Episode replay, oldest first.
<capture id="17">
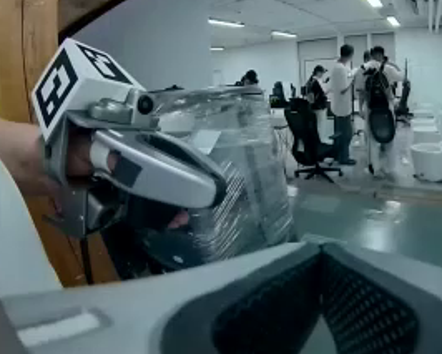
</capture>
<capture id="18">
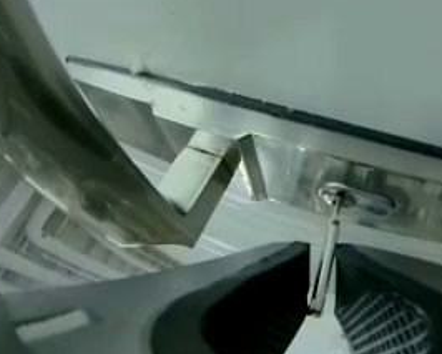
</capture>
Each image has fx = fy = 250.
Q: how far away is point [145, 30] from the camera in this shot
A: 0.09 m
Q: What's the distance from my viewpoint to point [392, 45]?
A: 0.05 m
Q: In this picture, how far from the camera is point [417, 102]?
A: 0.05 m
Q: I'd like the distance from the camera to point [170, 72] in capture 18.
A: 0.11 m
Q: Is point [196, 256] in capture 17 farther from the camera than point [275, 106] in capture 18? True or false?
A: true
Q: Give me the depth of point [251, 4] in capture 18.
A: 0.06 m
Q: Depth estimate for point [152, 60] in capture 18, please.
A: 0.11 m
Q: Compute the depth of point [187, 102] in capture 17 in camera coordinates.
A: 1.03 m
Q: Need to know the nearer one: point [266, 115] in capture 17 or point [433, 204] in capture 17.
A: point [266, 115] in capture 17
